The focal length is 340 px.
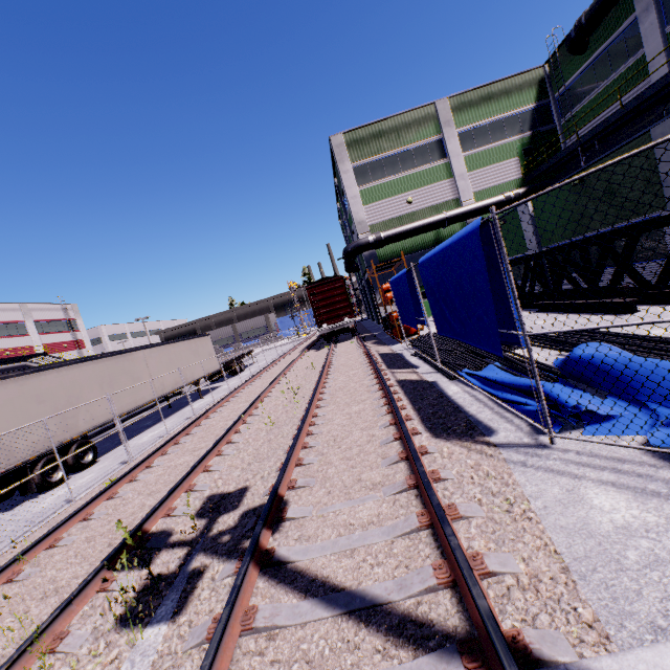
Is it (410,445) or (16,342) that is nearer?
(410,445)

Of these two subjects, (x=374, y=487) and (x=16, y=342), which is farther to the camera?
(x=16, y=342)

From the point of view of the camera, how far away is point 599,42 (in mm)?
19594

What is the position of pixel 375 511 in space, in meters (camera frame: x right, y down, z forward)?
(0.49, 2.15, 4.08)

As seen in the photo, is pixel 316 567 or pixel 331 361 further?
pixel 331 361

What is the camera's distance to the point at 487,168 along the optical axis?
2481 cm

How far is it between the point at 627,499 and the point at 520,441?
5.23 ft

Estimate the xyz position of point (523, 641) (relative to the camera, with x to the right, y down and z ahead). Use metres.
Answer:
(1.24, 2.01, 2.20)

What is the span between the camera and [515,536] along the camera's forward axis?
10.3 feet

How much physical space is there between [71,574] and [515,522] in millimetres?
5763

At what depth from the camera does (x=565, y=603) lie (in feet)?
8.07

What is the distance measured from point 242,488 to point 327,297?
21.0m

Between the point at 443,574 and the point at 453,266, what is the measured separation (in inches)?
179

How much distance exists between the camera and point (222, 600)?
3.39m

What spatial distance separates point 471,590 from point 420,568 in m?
0.65

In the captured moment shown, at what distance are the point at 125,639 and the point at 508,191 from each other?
2961cm

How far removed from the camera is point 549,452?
4363 millimetres

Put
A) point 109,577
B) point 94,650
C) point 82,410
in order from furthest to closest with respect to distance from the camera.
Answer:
point 82,410 > point 109,577 > point 94,650

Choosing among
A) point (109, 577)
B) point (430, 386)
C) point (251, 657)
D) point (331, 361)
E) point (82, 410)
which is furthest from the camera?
point (331, 361)

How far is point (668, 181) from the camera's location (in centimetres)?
998

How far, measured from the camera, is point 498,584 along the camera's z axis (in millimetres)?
2699

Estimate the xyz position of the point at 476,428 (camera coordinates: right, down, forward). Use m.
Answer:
(2.36, 1.56, 5.56)

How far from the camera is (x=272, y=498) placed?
462cm
